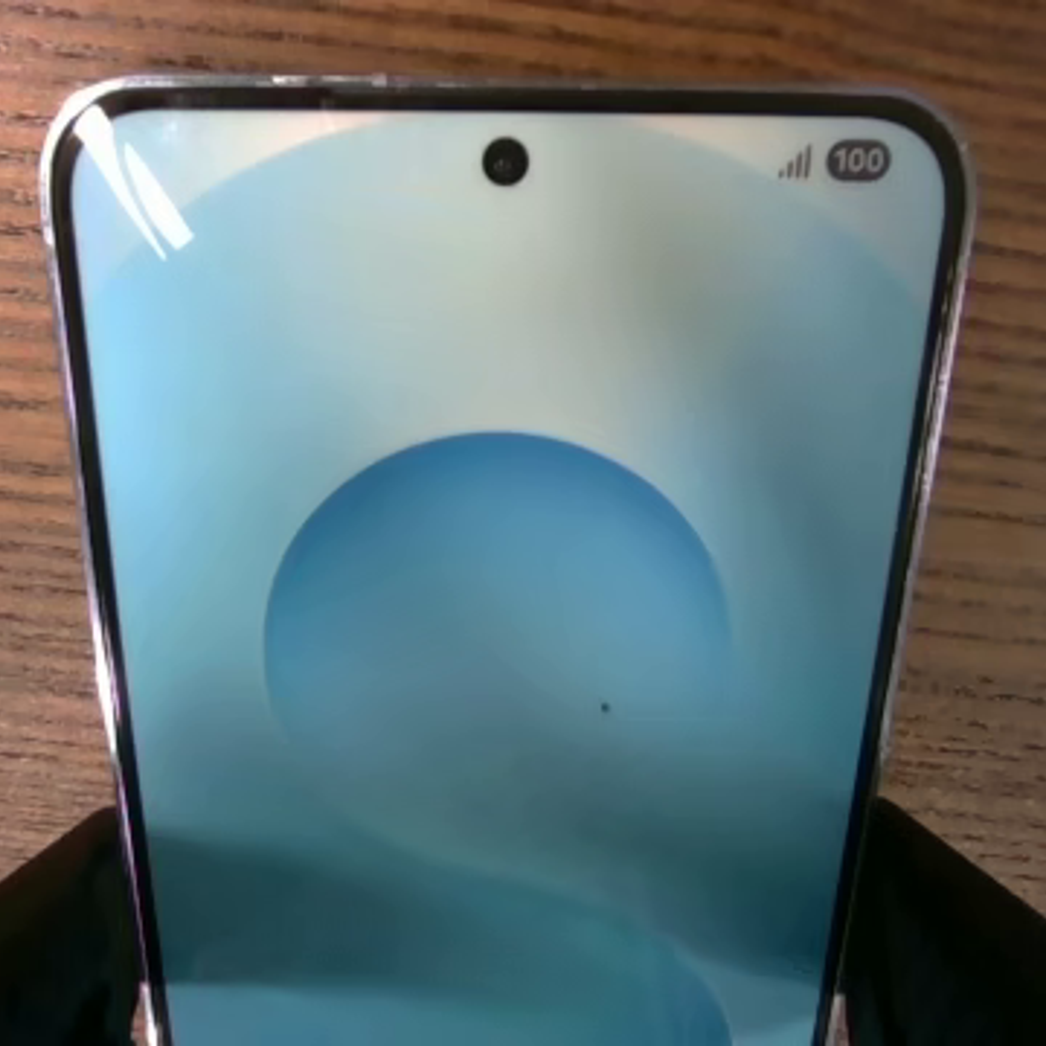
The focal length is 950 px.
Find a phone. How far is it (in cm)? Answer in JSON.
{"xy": [509, 332], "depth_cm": 7.0}
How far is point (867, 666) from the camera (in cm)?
7.9
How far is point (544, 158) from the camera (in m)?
0.067
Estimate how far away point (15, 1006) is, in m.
0.071
